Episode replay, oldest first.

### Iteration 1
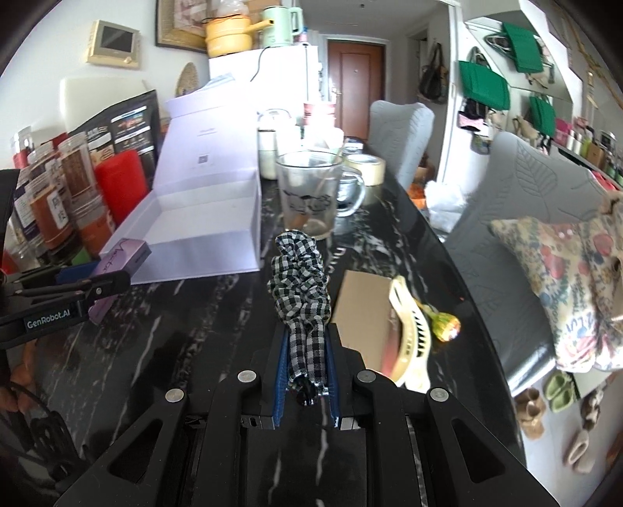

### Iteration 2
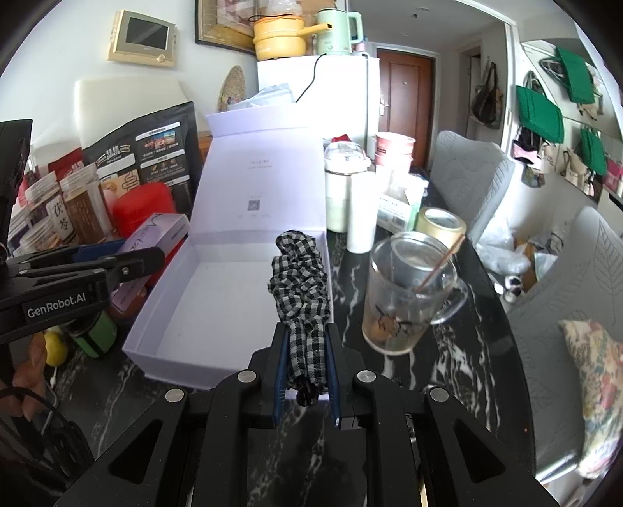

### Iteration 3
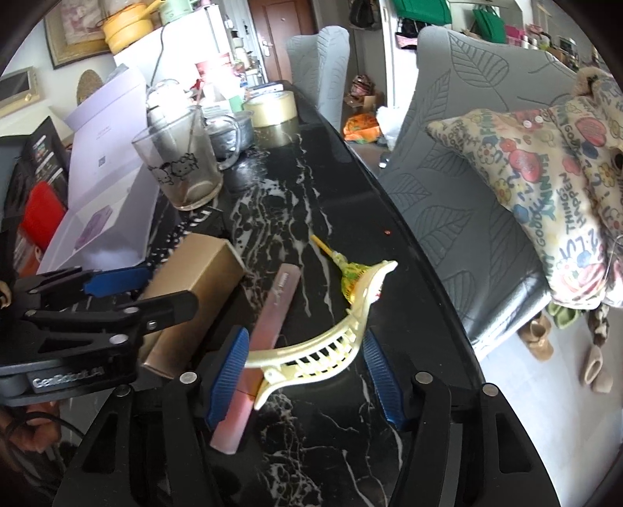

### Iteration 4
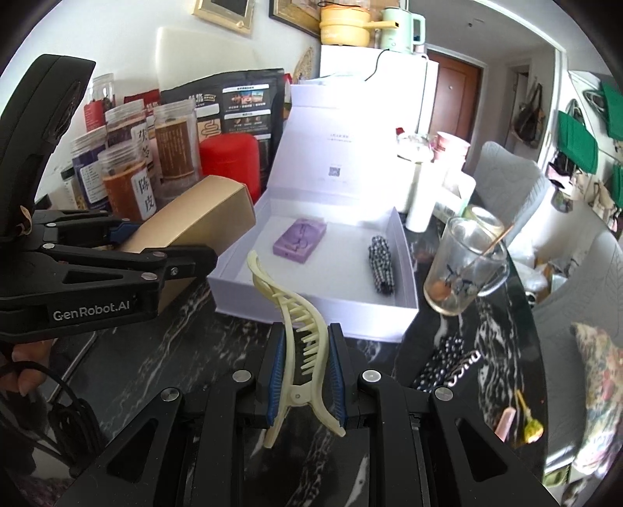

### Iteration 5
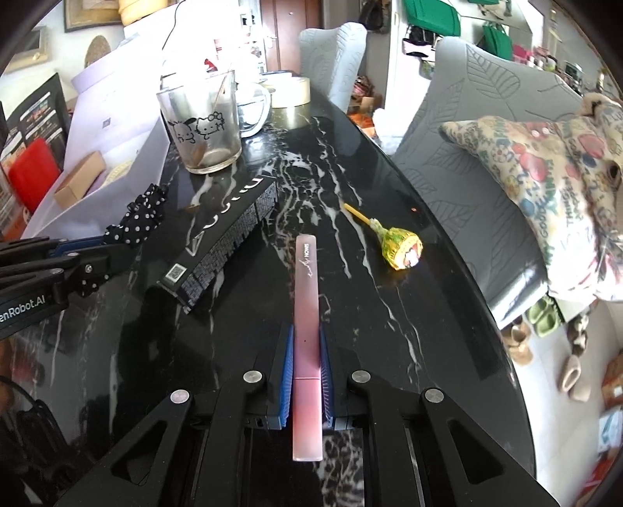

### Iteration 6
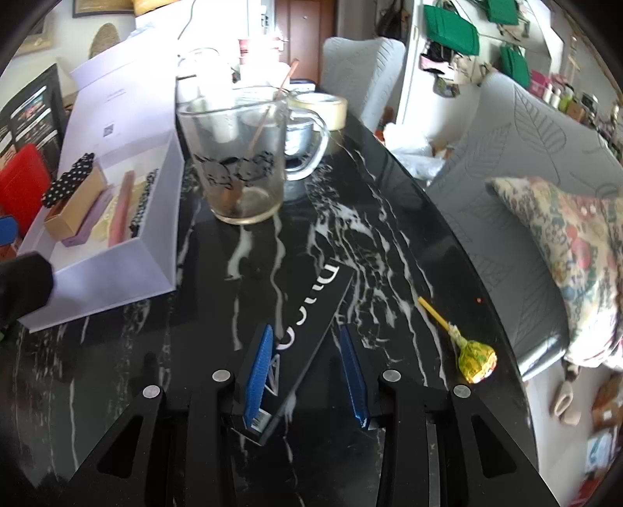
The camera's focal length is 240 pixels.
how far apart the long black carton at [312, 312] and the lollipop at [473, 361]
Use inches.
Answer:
4.3
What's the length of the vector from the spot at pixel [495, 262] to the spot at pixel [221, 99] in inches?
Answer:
15.9
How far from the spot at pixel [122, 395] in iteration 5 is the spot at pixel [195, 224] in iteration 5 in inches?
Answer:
6.0
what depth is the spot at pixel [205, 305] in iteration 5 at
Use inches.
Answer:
5.8
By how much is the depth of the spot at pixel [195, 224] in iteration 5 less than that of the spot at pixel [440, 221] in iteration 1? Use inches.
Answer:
55.4
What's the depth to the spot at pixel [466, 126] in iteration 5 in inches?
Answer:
8.3
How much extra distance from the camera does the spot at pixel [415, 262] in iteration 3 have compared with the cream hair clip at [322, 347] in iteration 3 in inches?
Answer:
2.1
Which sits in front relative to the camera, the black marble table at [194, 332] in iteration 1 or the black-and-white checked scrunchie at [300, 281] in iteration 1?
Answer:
black-and-white checked scrunchie
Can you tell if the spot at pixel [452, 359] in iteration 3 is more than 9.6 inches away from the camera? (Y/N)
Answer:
N.
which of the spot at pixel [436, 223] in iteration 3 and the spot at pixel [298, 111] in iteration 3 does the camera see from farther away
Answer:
spot at pixel [298, 111] in iteration 3
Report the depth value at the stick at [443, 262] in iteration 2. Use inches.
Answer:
8.4
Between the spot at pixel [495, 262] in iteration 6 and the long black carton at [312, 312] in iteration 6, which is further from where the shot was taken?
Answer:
spot at pixel [495, 262] in iteration 6
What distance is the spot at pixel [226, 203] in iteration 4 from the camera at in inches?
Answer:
5.7
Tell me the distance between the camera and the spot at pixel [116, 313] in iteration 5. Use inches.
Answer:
5.6
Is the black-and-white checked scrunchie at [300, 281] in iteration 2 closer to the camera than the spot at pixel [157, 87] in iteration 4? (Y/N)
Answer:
Y.
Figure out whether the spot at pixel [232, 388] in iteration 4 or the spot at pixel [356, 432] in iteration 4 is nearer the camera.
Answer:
spot at pixel [232, 388] in iteration 4
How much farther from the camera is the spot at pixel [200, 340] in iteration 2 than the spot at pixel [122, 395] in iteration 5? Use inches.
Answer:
6.4
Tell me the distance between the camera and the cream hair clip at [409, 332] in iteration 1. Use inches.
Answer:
7.4
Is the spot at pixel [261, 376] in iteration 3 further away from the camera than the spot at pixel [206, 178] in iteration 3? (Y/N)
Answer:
N.
